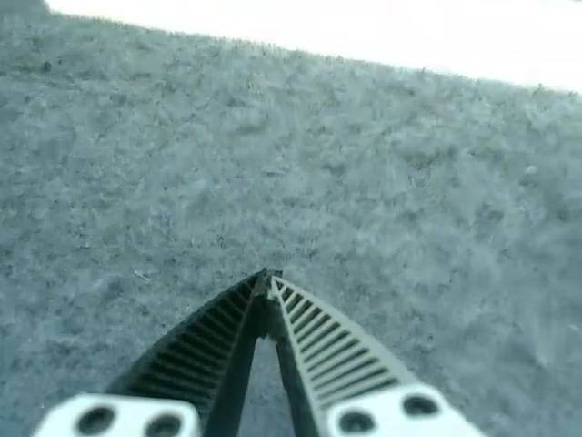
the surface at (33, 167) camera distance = 18 centimeters
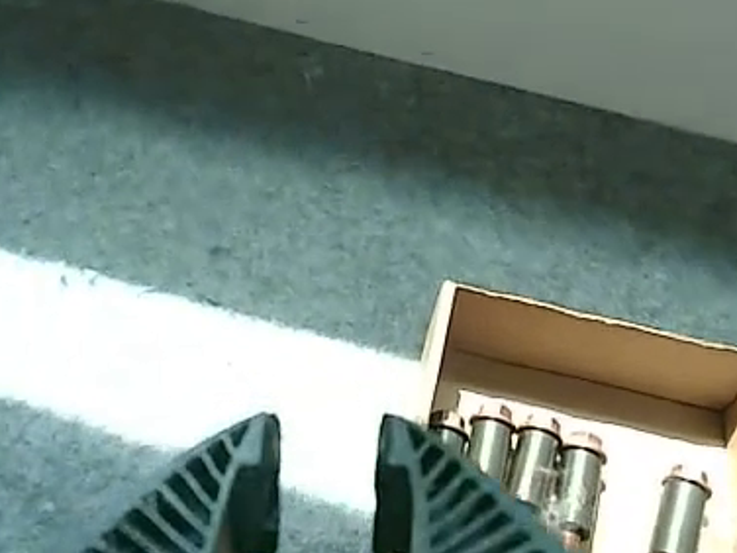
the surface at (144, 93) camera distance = 50 centimeters
